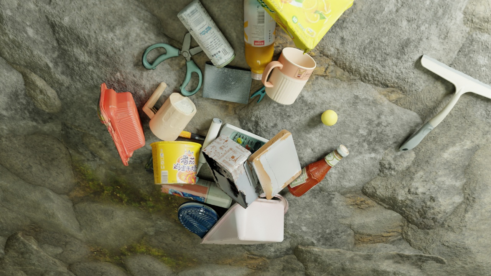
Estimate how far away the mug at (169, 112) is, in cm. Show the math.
Edges: (187, 97), (157, 137)
Real span ≈ 13.1 cm
Apparent span = √((187 − 157)² + (137 − 97)²) = 50 px
Focal length ≈ 350 px
Distance from the camera = focal length × real span / apparent span = 350 × 13.1 / 50 = 91.7 cm
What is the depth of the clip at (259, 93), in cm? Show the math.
Edges: (263, 85), (252, 98)
Real span ≈ 4.2 cm
Apparent span = √((263 − 252)² + (98 − 85)²) = 17 px
Distance from the camera = focal length × real span / apparent span = 350 × 4.2 / 17 = 86.5 cm
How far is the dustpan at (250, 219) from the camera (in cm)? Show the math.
Edges: (201, 239), (283, 239)
Real span ≈ 26.1 cm
Apparent span = 283 − 201 = 82 px
Distance from the camera = focal length × real span / apparent span = 350 × 26.1 / 82 = 111.4 cm
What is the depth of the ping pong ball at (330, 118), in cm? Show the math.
Edges: (320, 117), (337, 117)
Real span ≈ 4.3 cm
Apparent span = 337 − 320 = 17 px
Distance from the camera = focal length × real span / apparent span = 350 × 4.3 / 17 = 88.5 cm
